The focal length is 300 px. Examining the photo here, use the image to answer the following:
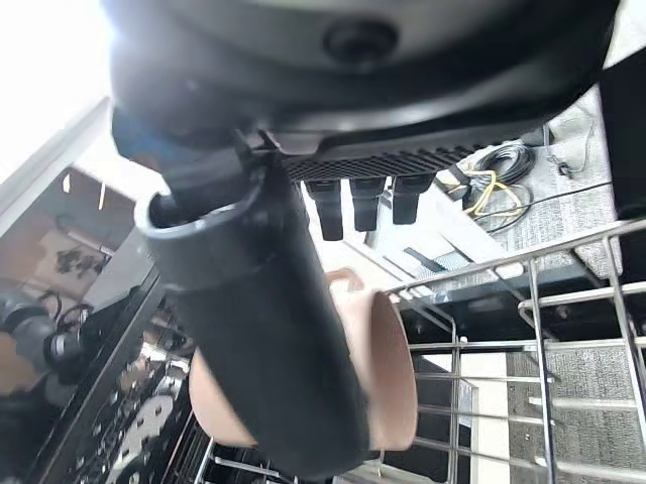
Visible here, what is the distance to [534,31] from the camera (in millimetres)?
42

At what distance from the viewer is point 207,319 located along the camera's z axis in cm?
6.0

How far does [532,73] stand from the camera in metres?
0.05

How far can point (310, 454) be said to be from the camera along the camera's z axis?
0.08 m

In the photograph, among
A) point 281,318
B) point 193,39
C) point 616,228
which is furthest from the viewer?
point 616,228

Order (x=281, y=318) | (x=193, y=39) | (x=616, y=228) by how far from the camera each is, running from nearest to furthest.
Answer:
(x=193, y=39), (x=281, y=318), (x=616, y=228)

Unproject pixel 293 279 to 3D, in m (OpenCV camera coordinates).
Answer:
(-0.006, 0.005, 0.062)

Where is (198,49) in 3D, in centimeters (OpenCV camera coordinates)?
(-1.7, -2.8, 4.2)

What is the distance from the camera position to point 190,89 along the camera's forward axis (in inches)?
1.83

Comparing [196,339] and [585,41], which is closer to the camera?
[585,41]

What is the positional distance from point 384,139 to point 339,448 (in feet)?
0.25

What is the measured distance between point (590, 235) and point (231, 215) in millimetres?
219

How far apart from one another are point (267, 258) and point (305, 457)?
0.06 metres

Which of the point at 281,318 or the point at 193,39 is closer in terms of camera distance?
the point at 193,39

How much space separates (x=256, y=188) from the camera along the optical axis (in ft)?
0.18

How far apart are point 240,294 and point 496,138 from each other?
0.193 ft

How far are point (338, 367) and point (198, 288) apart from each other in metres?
0.04

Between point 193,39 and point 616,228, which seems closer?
point 193,39

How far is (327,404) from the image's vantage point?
0.07 meters

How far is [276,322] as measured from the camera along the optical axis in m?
0.06

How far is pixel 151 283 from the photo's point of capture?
0.935ft

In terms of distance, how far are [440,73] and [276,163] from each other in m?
0.03

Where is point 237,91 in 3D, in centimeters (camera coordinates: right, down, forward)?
(-1.3, -2.5, 4.6)
